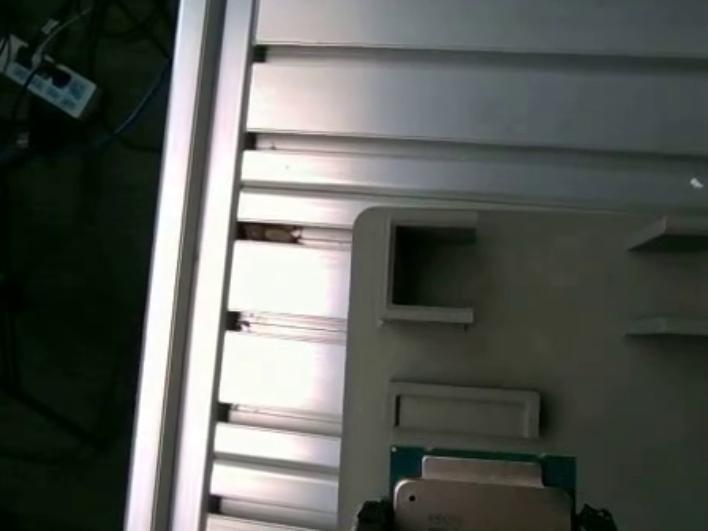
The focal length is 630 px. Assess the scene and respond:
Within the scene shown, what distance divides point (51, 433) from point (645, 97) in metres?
1.14

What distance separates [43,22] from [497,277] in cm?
124.2

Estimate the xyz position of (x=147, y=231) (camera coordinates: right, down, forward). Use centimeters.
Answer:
(-37.5, -6.2, 112.6)

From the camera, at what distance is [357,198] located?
0.890ft

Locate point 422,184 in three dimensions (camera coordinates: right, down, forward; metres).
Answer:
(0.029, -0.034, 0.268)

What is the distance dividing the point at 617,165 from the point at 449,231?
0.08 metres

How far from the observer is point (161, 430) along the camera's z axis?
26.6 centimetres

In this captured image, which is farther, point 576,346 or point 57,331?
point 57,331

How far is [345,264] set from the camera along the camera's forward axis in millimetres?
268

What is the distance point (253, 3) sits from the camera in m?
0.28

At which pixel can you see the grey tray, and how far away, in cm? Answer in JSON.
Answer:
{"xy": [579, 318], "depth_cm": 24.6}

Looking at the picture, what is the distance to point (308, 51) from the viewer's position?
282 millimetres

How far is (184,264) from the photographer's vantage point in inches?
10.80

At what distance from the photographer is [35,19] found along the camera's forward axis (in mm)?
1196

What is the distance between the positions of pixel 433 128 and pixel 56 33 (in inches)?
45.95

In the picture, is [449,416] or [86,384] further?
[86,384]

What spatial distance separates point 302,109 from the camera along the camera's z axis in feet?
0.91

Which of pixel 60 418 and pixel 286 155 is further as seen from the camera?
pixel 60 418
